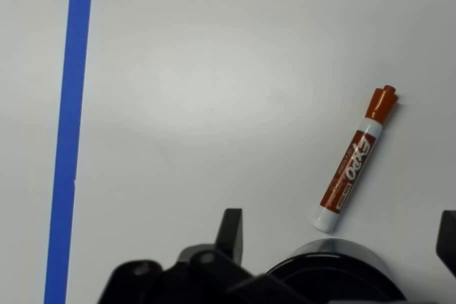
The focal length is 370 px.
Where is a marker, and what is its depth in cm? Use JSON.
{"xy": [384, 98], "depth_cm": 28.1}
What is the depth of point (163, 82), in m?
0.331
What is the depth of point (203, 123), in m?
0.323
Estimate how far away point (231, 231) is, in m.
0.134
